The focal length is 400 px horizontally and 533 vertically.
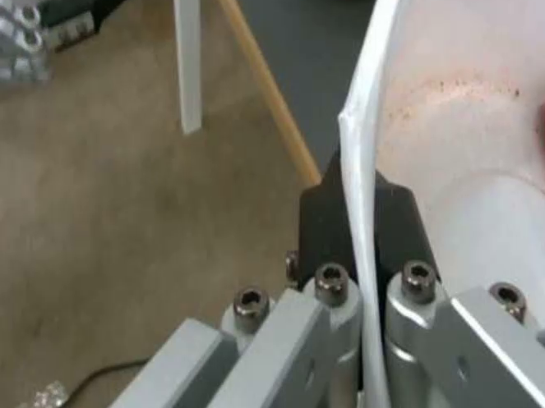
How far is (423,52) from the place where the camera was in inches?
6.69

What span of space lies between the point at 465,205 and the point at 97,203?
0.992 m

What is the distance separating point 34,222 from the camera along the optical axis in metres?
1.012

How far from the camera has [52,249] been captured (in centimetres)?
98.8

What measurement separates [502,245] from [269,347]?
0.151 meters

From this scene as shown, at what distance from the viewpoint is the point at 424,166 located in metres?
0.180

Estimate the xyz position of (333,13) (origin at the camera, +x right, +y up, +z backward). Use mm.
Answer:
(61, 142, -385)

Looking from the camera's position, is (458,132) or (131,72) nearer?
(458,132)

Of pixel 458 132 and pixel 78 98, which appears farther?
pixel 78 98

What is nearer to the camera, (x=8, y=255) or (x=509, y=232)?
(x=509, y=232)

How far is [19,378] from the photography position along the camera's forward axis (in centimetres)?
89.7

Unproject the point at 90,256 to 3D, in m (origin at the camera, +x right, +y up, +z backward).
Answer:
(-0.421, -0.091, -0.984)

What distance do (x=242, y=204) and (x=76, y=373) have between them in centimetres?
44.9

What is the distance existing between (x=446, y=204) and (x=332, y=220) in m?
0.092

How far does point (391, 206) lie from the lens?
0.114 metres

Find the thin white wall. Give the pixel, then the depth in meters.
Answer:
(367, 211), 0.102 meters

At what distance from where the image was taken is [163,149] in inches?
42.53

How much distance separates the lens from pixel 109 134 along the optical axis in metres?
1.090
